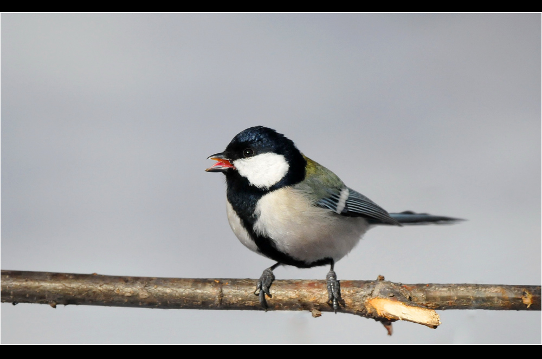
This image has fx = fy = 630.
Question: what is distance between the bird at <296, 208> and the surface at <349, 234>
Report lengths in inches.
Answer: ~1.5 in.

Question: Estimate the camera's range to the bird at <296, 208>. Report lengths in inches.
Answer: ~11.7 in.

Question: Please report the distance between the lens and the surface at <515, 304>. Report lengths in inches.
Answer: ~11.1 in.

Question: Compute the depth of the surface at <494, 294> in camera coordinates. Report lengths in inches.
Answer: ~11.2 in.

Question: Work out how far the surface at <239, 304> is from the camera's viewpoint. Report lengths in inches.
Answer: ~11.4 in.

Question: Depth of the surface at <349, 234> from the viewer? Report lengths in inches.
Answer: ~12.6 in.

